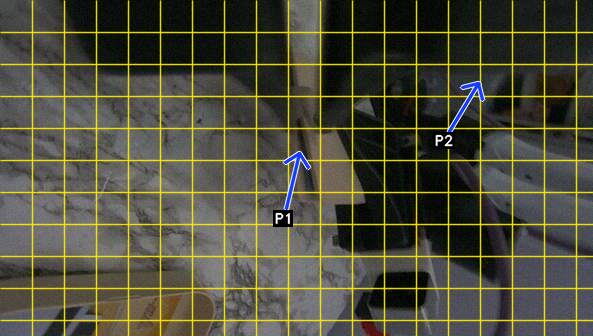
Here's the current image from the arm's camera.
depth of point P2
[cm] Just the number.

76.7

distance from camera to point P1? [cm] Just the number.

18.0

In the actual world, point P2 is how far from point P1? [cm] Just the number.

77.6

